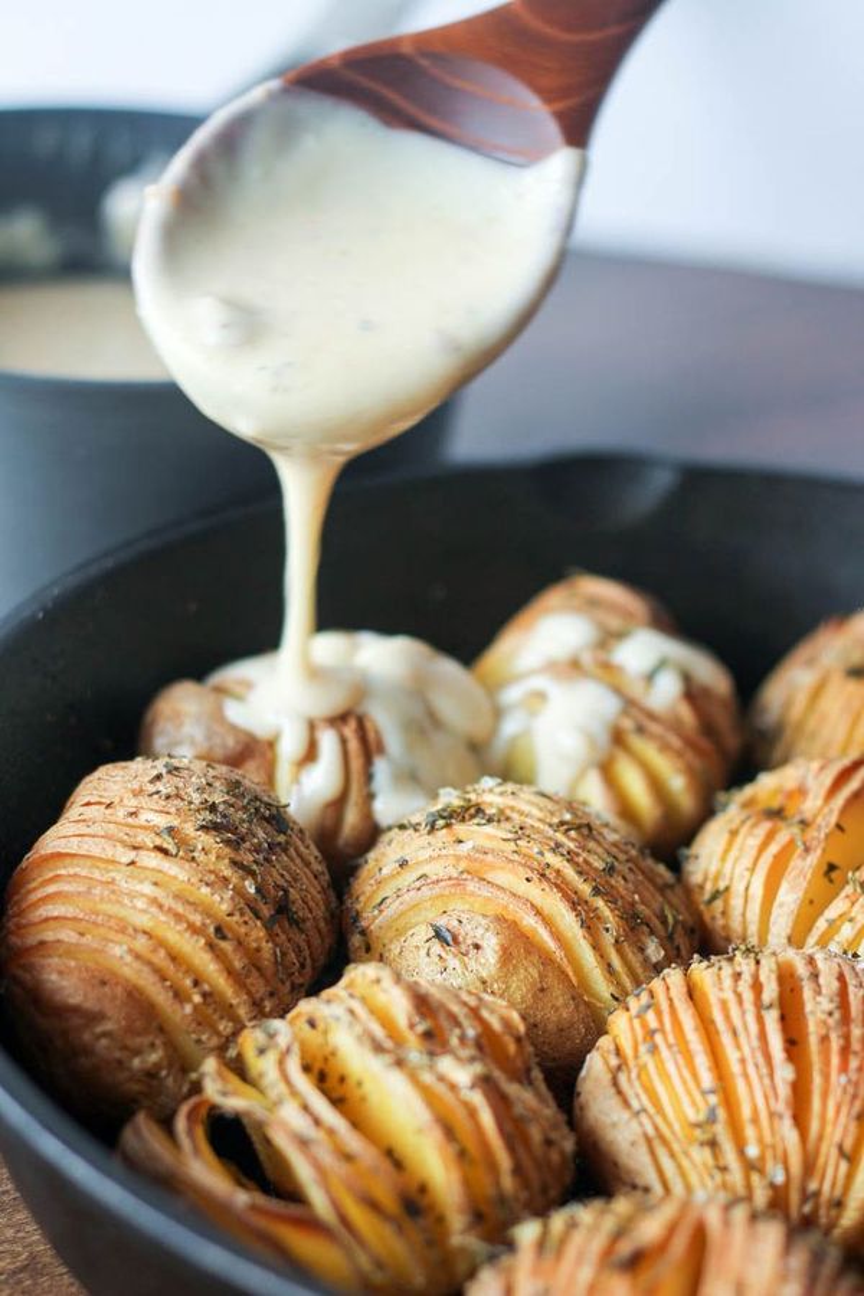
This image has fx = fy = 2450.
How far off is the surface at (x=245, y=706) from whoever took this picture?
approx. 45.6 cm

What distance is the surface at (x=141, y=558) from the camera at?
approx. 45.9 cm

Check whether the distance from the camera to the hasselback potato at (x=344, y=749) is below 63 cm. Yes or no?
yes

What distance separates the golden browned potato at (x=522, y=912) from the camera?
approx. 39.7 cm

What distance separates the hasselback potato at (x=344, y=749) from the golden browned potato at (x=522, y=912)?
approx. 6.7 cm

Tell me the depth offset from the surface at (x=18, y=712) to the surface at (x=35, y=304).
approx. 13.1 cm

